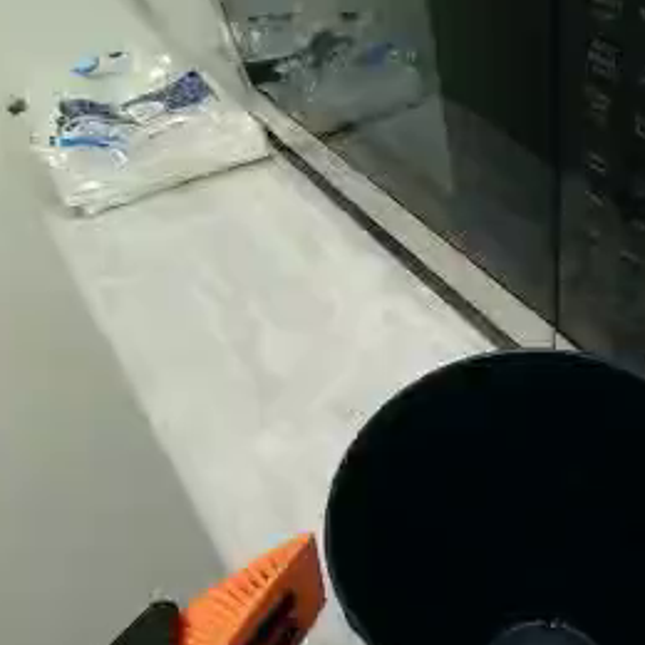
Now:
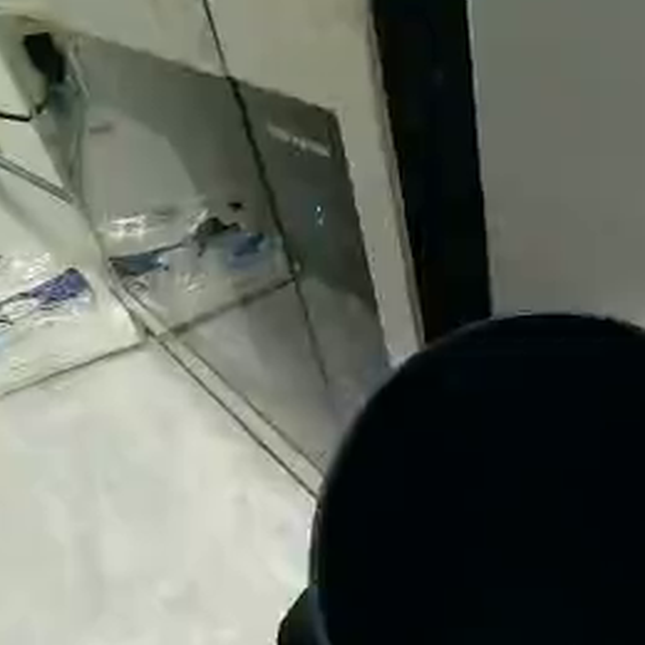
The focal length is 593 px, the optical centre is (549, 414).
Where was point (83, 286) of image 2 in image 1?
[205, 92]
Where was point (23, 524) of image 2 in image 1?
[178, 322]
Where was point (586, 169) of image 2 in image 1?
out of view
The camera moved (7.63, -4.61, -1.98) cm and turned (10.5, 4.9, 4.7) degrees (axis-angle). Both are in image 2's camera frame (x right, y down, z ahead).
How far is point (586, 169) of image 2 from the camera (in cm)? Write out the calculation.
In image 1: out of view, so can't triangulate
Depth by eye ≈ 20.3 cm
